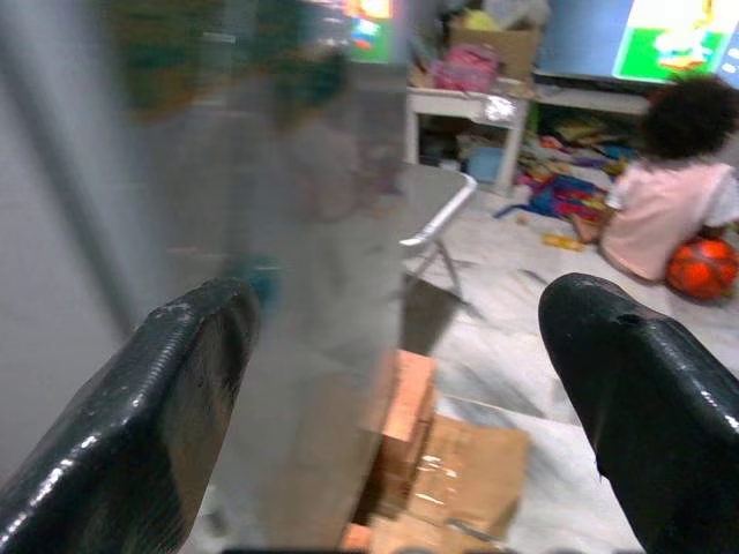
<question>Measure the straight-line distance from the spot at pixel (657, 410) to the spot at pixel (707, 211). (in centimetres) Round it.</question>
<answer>157</answer>
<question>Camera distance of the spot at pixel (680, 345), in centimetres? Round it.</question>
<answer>7</answer>
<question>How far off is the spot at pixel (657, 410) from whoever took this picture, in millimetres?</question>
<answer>66</answer>
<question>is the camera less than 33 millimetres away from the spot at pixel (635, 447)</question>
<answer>No</answer>
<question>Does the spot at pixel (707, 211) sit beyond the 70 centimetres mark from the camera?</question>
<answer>Yes</answer>
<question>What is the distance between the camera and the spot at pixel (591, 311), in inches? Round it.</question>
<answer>3</answer>
